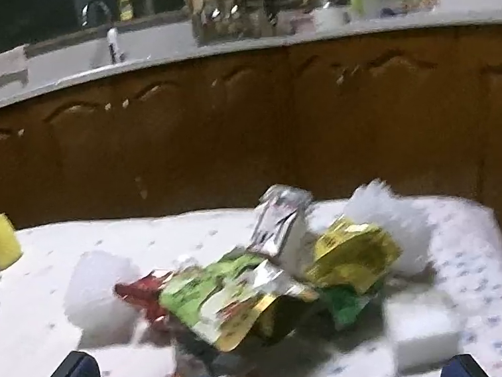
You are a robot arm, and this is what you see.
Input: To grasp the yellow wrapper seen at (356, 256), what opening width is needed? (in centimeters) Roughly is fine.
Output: Approximately 6 centimeters.
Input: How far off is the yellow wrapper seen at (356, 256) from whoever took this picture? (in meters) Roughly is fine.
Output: It's about 0.30 meters away.
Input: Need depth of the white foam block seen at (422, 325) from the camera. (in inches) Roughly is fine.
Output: Somewhere near 11 inches.
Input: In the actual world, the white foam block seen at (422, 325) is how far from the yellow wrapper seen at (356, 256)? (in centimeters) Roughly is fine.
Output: About 7 centimeters.
